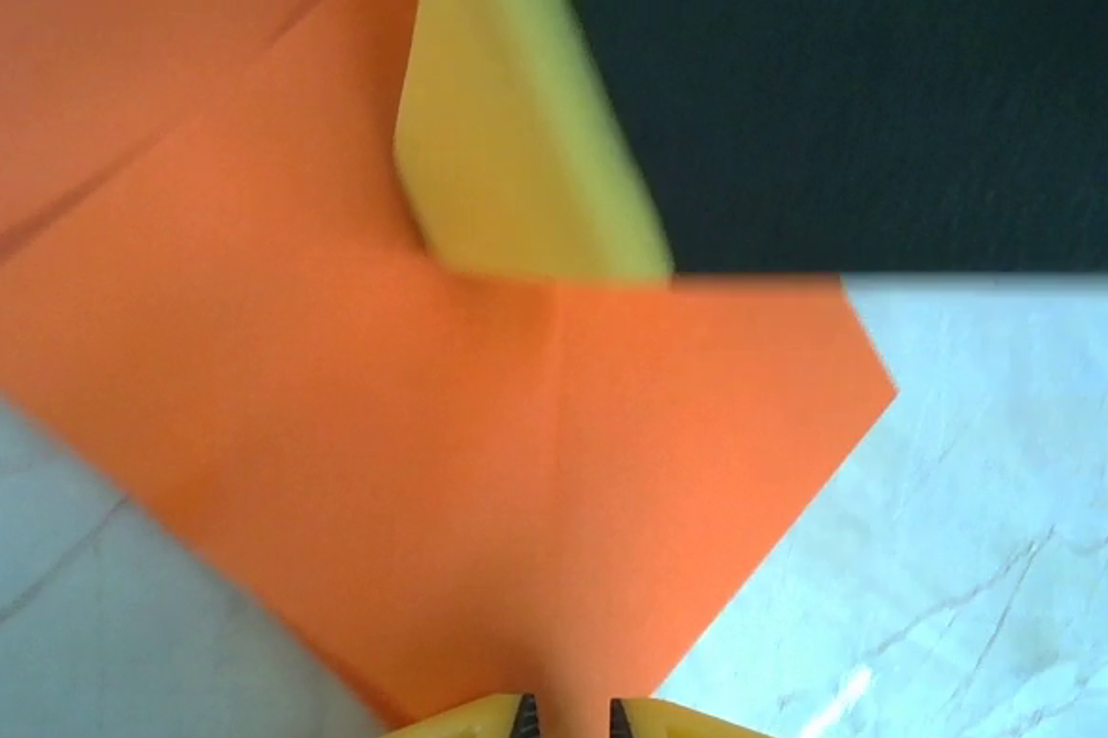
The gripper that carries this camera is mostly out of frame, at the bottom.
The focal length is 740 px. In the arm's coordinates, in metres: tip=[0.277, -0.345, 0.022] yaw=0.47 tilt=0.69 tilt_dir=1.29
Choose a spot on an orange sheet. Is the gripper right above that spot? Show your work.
Orange sheet: pixel (482, 486)
Where the gripper would land: (553, 725)
Offset right in the image ≈ -0.010 m
Offset up in the image ≈ 0.031 m
Image right, in the arm's axes = (cos(yaw), sin(yaw)) = (cos(0.47), sin(0.47)) = (0.892, 0.453)
Image up, in the arm's axes = (-sin(yaw), cos(yaw)) = (-0.453, 0.892)
Move = offset right * image right + offset up * image up = -0.010 * (0.892, 0.453) + 0.031 * (-0.453, 0.892) = (-0.023, 0.023) m
Goal = tip + move = (0.277, -0.345) + (-0.023, 0.023) = (0.254, -0.322) m
Distance to move = sqrt((-0.023)^2 + 0.023^2) = 0.033 m
Lined up (within 0.02 m)? 0.033 >= 0.02, so no
